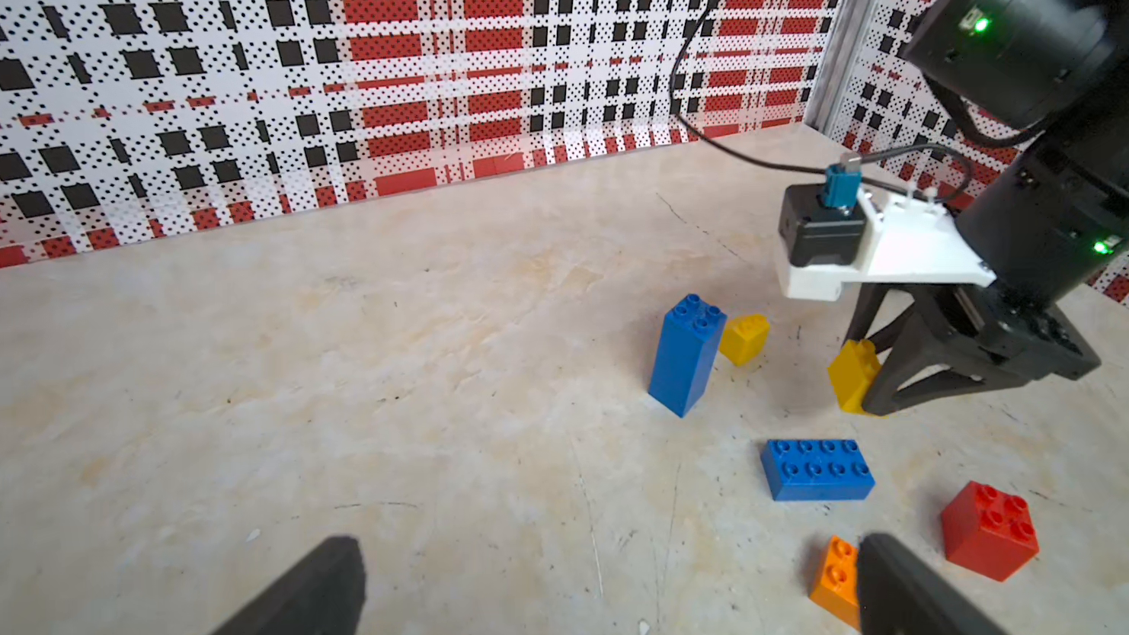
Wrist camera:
Q1. Horizontal direction for moving the red cube located at 989,537 to the blue brick located at 817,471? (left/right)
A1. left

Q2. In relation to the small yellow brick located at 746,335, is the red cube located at 989,537 right or left in the image?
A2. right

Q3. The blue brick located at 817,471 won't move. To reach it, does the small yellow brick located at 746,335 go up or down in the image?
A3. down

Q4. In image coordinates, must the small yellow brick located at 746,335 move up or down to reach the red cube located at 989,537?
A4. down

